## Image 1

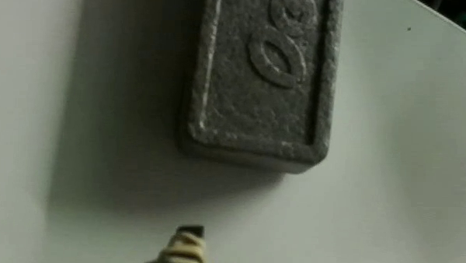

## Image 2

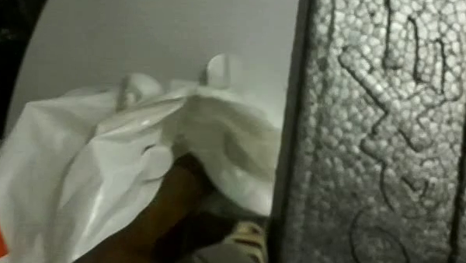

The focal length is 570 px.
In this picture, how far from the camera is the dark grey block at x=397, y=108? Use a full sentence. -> Seen from the camera, the dark grey block at x=397, y=108 lies at a depth of 5.2 in.
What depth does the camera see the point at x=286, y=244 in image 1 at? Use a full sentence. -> Looking through the camera, the point at x=286, y=244 in image 1 is about 8.4 in away.
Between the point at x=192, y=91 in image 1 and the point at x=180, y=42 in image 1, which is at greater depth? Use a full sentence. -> Comparing the point at x=180, y=42 in image 1 and the point at x=192, y=91 in image 1, the more distant object is the point at x=180, y=42 in image 1.
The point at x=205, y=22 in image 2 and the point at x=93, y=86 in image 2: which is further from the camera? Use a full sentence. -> Of the point at x=205, y=22 in image 2 and the point at x=93, y=86 in image 2, the one sitting further away is the point at x=93, y=86 in image 2.
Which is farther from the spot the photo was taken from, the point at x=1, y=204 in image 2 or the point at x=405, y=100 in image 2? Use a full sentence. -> Of the point at x=1, y=204 in image 2 and the point at x=405, y=100 in image 2, the more distant from the viewpoint is the point at x=1, y=204 in image 2.
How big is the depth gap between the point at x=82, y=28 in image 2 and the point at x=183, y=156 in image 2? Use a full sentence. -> The difference in camera distance, the point at x=82, y=28 in image 2 minus the point at x=183, y=156 in image 2, is 4.5 in.
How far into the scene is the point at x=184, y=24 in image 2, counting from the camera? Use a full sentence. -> Looking through the camera, the point at x=184, y=24 in image 2 is about 14.9 in away.
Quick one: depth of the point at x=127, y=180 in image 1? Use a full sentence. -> In camera coordinates, the point at x=127, y=180 in image 1 has a depth of 8.2 in.
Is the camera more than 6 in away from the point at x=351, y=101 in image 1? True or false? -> True
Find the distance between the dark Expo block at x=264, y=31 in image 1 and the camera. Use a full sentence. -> The dark Expo block at x=264, y=31 in image 1 has a depth from the camera of 7.8 in.
